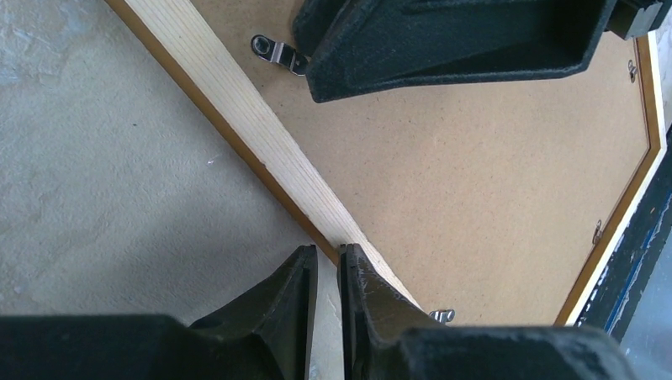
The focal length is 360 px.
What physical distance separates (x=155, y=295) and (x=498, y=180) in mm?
191

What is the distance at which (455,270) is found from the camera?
0.676 feet

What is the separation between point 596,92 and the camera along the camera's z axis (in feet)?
0.901

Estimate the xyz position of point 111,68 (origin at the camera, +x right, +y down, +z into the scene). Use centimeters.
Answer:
(-7.0, -3.8, 11.4)

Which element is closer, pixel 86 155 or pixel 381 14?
pixel 381 14

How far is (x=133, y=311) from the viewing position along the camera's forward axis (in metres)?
0.127

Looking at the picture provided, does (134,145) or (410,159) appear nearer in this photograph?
(134,145)

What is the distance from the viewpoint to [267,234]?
0.150 metres

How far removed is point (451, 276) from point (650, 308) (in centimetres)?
43.3

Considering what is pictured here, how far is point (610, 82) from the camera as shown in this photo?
28.6 centimetres

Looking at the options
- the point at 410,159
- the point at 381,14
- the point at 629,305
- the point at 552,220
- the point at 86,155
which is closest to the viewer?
the point at 381,14

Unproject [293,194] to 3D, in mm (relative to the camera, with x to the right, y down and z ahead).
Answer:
(-16, 2, 137)

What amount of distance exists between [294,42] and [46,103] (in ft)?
0.264

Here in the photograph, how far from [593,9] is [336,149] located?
0.095 m

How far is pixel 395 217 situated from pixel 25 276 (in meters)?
0.139

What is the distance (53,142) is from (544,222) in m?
0.281

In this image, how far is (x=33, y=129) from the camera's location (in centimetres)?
10.7

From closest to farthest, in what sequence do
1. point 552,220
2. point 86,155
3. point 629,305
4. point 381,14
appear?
1. point 381,14
2. point 86,155
3. point 552,220
4. point 629,305

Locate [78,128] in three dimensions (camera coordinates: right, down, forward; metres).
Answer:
(-0.078, -0.019, 0.112)

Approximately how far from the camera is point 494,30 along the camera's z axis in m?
0.102

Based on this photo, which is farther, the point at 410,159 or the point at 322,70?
the point at 410,159

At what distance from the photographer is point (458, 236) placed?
203mm

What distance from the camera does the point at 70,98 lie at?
11.0 centimetres
